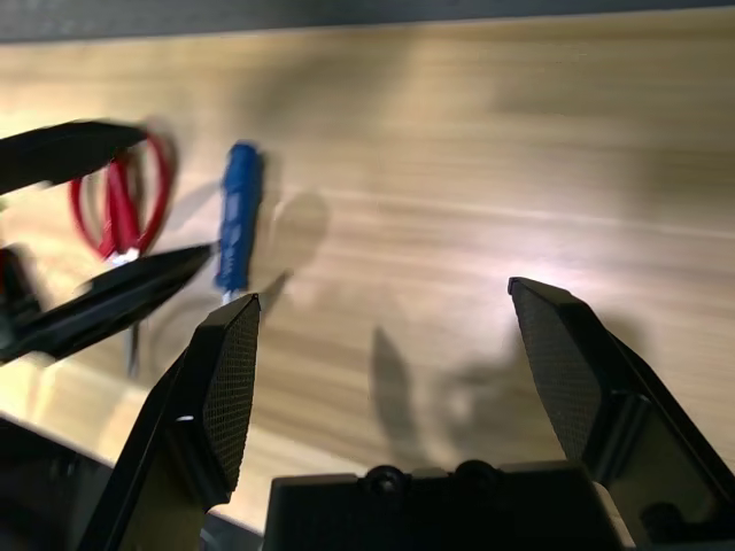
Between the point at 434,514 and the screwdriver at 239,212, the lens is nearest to the point at 434,514.
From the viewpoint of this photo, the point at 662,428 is 0.072 m away.
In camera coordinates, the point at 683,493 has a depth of 0.067 m.
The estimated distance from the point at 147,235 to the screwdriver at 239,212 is 0.074 m.
